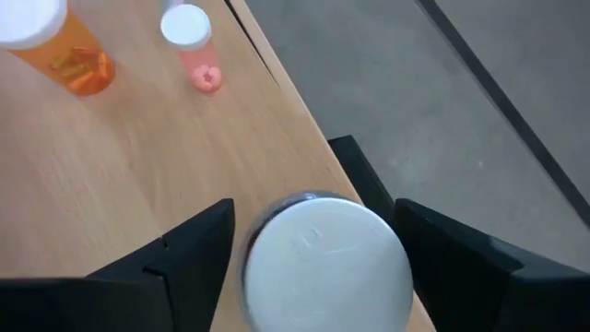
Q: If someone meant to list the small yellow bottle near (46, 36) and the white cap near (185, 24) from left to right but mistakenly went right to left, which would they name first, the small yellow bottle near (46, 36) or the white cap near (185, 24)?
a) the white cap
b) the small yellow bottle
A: a
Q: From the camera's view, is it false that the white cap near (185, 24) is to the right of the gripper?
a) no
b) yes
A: b
